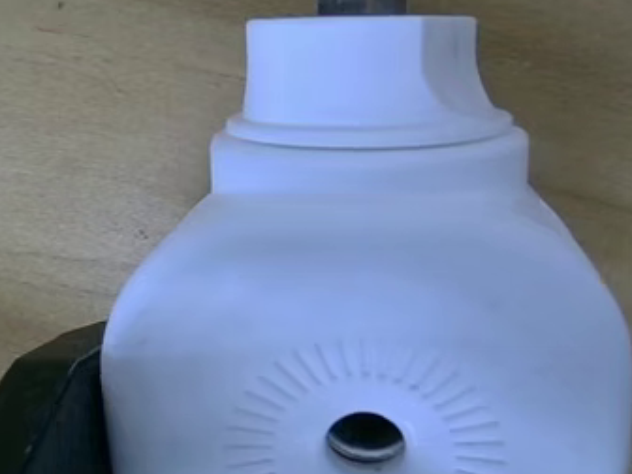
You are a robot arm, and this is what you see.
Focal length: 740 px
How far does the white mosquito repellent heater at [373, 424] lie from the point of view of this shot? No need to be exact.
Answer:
around 8 centimeters
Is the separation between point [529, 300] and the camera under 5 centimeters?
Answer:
no
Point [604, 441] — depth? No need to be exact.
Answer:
around 8 centimeters
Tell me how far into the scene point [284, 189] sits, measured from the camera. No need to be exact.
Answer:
around 8 centimeters
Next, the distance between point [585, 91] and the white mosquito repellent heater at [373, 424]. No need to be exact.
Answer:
around 6 centimeters
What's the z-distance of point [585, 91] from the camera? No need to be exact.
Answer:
around 10 centimeters
